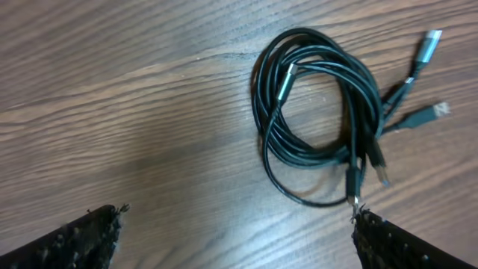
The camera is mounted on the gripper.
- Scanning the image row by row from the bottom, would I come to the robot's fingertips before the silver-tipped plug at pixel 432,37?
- Yes.
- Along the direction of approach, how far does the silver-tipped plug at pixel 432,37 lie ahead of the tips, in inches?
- The silver-tipped plug at pixel 432,37 lies ahead of the gripper tips, along the gripper axis, by 6.2 in.
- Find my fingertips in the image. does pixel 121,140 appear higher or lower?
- In the image, pixel 121,140 appears higher than the fingertips.
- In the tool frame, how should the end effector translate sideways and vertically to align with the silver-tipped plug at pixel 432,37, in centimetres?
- The sideways and vertical offset from the gripper's axis to the silver-tipped plug at pixel 432,37 is 17.0 cm to the right and 5.6 cm up.
